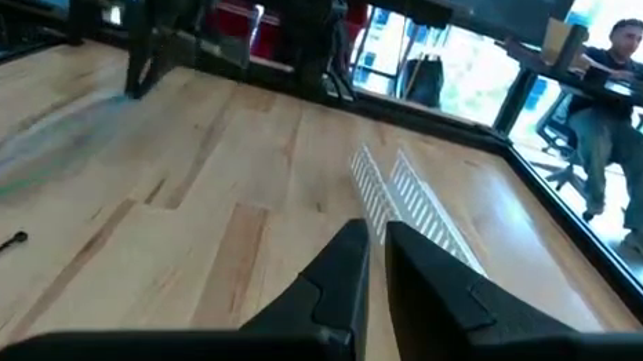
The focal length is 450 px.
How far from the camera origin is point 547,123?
2.740 meters

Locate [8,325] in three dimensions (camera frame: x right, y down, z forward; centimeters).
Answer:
(-16.7, 7.8, 24.6)

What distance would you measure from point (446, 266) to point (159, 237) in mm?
299

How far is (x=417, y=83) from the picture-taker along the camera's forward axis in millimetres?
2793

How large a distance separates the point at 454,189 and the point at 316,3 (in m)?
0.357

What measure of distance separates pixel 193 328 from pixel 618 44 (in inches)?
115.52

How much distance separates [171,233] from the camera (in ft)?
1.141

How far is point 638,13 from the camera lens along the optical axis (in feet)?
9.353

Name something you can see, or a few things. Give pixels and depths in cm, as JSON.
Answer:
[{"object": "seated person", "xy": [614, 121], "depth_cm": 236.6}]

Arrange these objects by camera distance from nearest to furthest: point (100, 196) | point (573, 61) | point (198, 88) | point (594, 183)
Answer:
point (100, 196)
point (198, 88)
point (573, 61)
point (594, 183)

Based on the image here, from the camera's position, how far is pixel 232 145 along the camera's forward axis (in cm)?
50.2

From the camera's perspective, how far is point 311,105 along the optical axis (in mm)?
707

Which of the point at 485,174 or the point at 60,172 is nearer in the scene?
the point at 60,172

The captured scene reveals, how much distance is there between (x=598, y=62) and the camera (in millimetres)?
2147

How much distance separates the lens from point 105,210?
350 mm

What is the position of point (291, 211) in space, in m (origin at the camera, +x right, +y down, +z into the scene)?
(-0.027, 0.029, 0.420)

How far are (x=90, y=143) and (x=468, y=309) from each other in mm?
433

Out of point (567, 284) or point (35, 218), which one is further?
point (567, 284)
